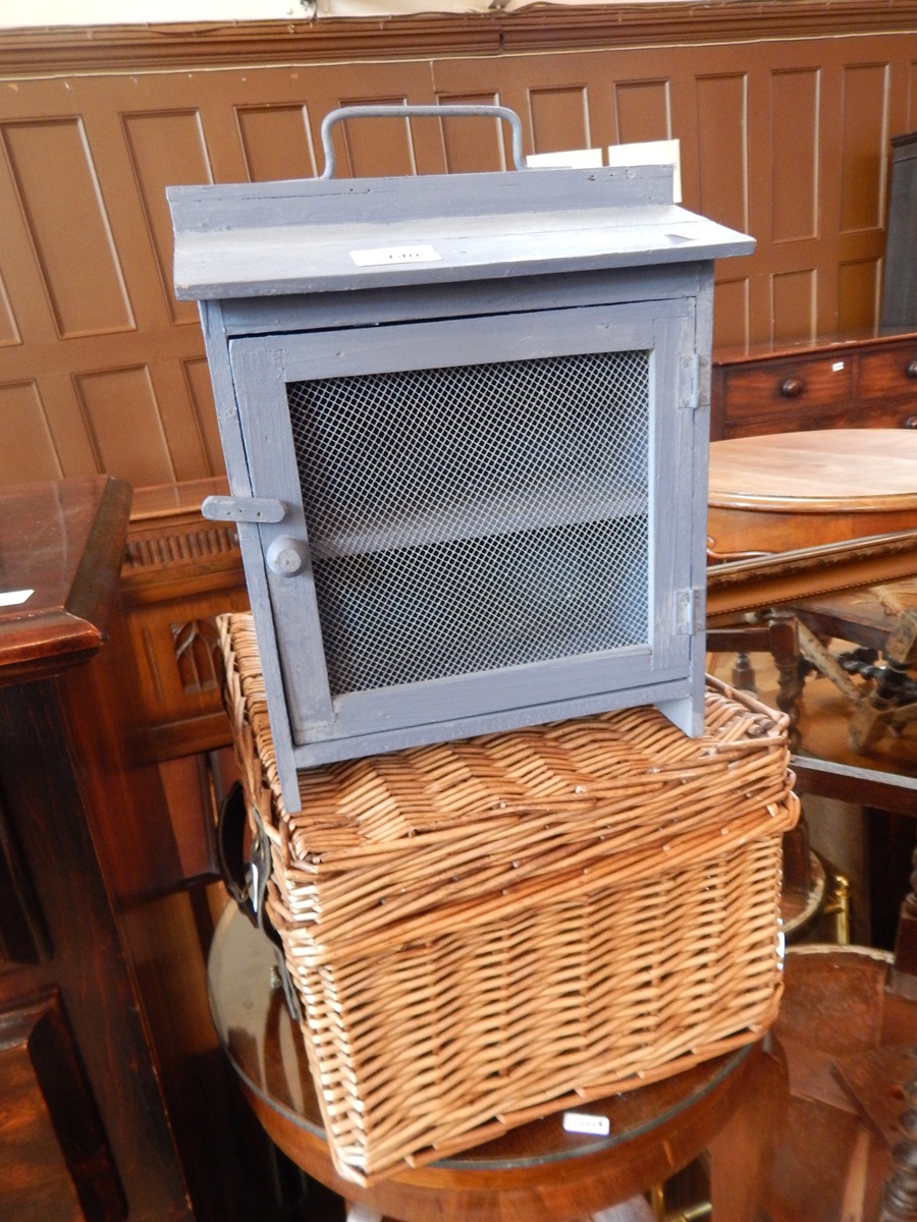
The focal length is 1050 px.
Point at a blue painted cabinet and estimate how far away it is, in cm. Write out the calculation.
Location: (459, 447)
Edges: (424, 178), (497, 726)
Size in pixels = √((497 − 424)² + (726 − 178)²) = 553 px
Actual size ≈ 34.9 cm
Distance = focal length × actual size / size in pixels = 1050 × 34.9 / 553 = 66.3 cm
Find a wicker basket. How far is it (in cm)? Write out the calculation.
Location: (519, 912)
Edges: (288, 966), (777, 854)
Size in pixels = √((777 − 288)² + (966 − 854)²) = 502 px
Actual size ≈ 34.0 cm
Distance = focal length × actual size / size in pixels = 1050 × 34.0 / 502 = 71.1 cm
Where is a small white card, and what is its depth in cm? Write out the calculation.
Location: (395, 256)
Edges: (351, 258), (439, 253)
Size in pixels = √((439 − 351)² + (258 − 253)²) = 88 px
Actual size ≈ 5.0 cm
Distance = focal length × actual size / size in pixels = 1050 × 5.0 / 88 = 59.7 cm
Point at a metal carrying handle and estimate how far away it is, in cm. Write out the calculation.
Location: (420, 112)
Edges: (322, 124), (520, 122)
Size in pixels = √((520 − 322)² + (124 − 122)²) = 198 px
Actual size ≈ 12.5 cm
Distance = focal length × actual size / size in pixels = 1050 × 12.5 / 198 = 66.3 cm
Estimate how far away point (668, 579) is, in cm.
71.8
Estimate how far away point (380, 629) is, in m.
0.69
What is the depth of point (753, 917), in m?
0.78
